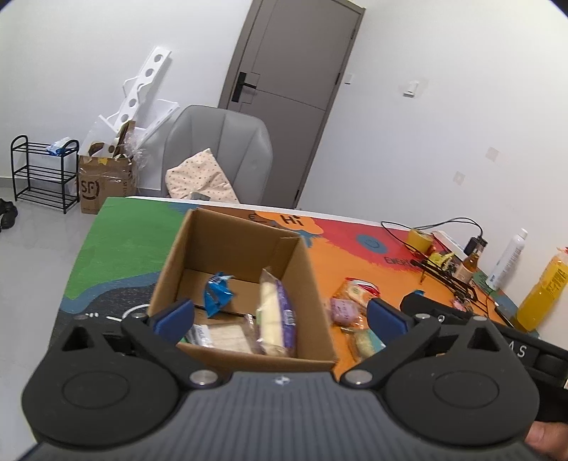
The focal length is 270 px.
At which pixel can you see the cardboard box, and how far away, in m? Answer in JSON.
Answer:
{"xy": [302, 248], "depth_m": 0.329}

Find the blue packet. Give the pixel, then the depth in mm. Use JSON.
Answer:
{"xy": [217, 293], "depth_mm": 299}

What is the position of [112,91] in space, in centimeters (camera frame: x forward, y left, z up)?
(134.9, 117.3, 101.7)

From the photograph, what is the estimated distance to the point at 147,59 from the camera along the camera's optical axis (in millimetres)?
1322

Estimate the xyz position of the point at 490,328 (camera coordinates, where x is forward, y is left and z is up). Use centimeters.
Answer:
(7.4, -8.2, -3.5)

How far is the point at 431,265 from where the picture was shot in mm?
616

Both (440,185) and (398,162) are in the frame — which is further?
(398,162)

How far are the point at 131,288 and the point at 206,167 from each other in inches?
32.21

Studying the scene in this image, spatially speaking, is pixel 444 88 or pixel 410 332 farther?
pixel 444 88

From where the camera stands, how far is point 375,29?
140.9 centimetres

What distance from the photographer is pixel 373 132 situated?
147.8 centimetres

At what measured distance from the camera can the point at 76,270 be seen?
285mm

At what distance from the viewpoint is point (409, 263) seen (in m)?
0.625

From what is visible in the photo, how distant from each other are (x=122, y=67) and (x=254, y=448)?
2.044m

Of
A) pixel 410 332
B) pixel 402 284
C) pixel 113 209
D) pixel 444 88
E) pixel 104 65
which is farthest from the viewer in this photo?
pixel 104 65

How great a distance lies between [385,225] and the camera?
0.813 meters

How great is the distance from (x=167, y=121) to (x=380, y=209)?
4.843ft

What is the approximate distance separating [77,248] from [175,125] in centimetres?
96.0

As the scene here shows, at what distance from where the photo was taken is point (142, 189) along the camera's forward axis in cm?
173.8
